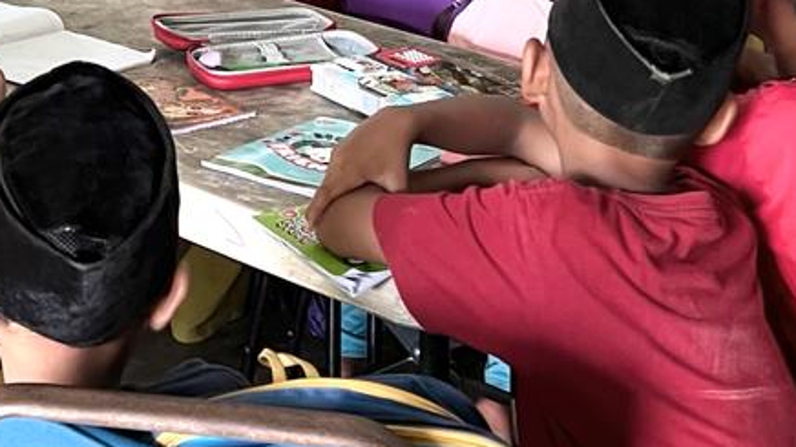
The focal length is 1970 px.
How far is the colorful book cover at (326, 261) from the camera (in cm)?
199.7
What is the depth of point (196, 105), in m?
2.45
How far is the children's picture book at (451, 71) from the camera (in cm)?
255.5
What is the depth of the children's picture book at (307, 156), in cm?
223.6
